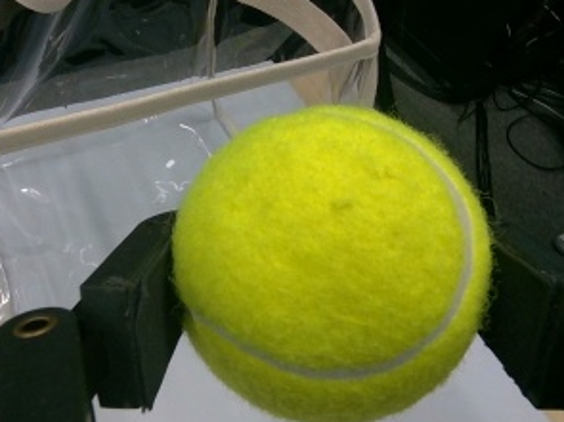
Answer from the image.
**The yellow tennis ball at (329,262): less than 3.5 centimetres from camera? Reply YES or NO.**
NO

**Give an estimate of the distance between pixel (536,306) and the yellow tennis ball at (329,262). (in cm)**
3.7

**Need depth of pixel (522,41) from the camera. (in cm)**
154.6

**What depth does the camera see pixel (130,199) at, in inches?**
15.1

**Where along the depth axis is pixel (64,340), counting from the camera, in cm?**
6.1

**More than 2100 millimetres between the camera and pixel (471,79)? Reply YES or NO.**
NO

